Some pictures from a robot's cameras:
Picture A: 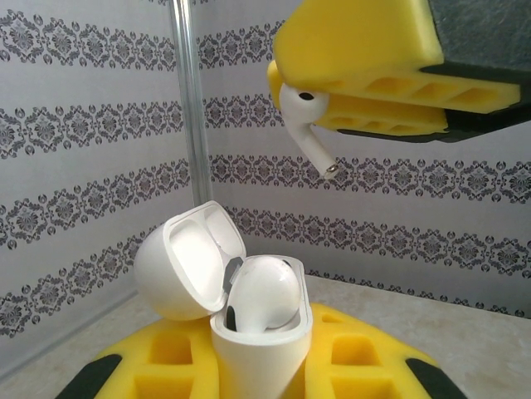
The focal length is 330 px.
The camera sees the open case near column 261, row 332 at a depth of 66 mm.
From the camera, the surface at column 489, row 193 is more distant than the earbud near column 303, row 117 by 453 mm.
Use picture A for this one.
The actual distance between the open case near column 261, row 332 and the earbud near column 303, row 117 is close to 59 mm.
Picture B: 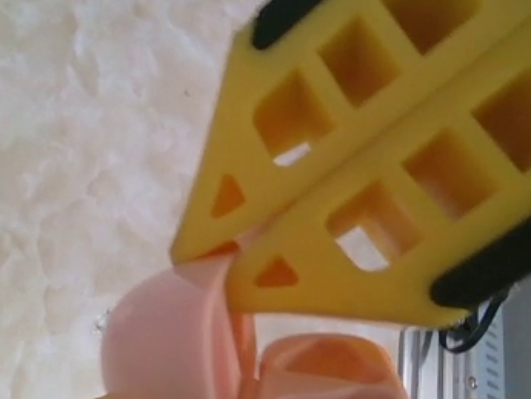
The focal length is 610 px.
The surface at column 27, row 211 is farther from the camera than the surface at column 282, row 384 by 208 mm.
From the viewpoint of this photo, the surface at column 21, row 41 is 315 mm away.
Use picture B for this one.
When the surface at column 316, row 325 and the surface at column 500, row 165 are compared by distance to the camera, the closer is the surface at column 500, row 165.
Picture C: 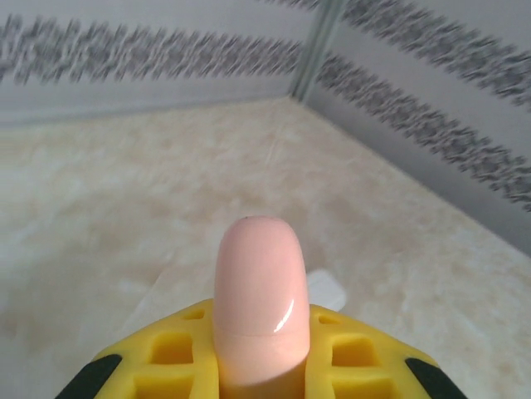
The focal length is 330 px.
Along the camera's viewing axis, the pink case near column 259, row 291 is 63 mm out.
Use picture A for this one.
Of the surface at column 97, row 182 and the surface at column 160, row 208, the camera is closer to the surface at column 97, row 182.
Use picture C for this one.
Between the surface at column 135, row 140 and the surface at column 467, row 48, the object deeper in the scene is the surface at column 467, row 48.
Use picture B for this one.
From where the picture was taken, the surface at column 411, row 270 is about 77 mm away.
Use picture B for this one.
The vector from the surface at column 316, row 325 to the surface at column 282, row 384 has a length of 307 mm.
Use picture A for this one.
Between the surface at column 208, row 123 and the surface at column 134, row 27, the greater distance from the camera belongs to the surface at column 208, row 123.
